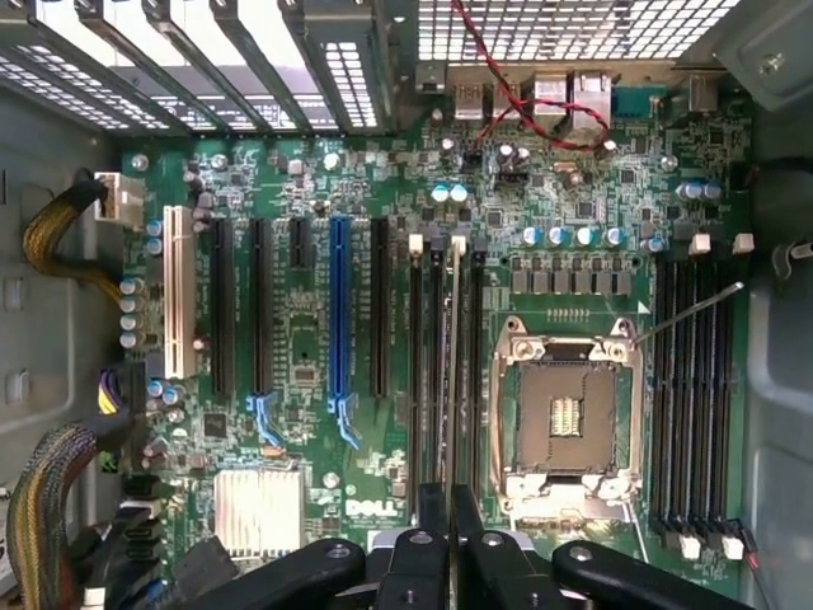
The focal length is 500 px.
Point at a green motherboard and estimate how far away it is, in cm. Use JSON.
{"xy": [314, 231], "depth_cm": 25.9}
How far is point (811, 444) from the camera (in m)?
0.214
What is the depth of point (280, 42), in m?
0.163
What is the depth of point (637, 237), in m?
0.254
